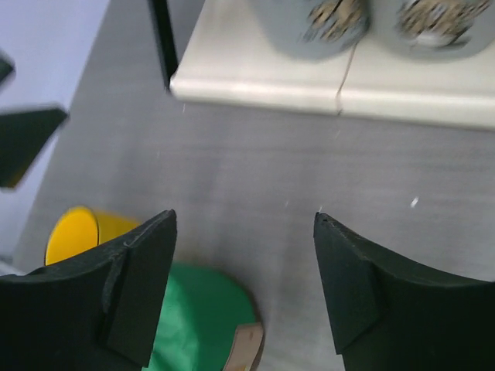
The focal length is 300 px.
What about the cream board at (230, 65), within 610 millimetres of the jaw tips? yes
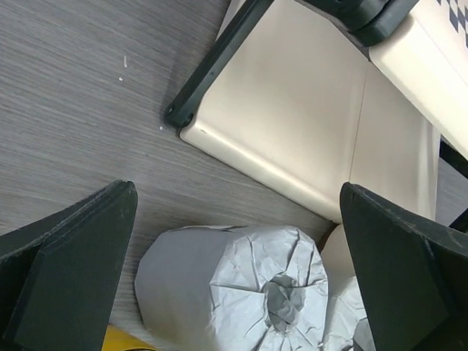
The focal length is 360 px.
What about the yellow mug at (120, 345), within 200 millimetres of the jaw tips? yes
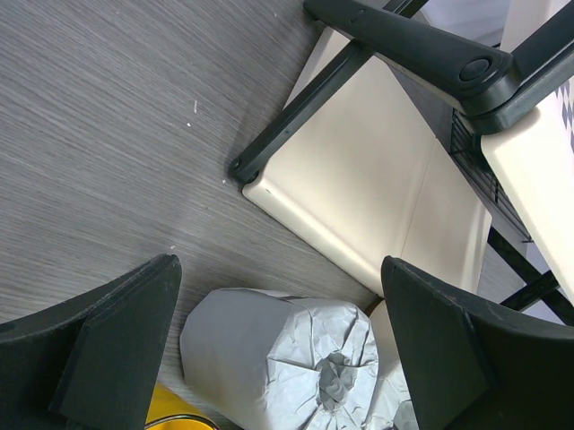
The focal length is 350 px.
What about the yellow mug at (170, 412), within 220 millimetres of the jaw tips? yes
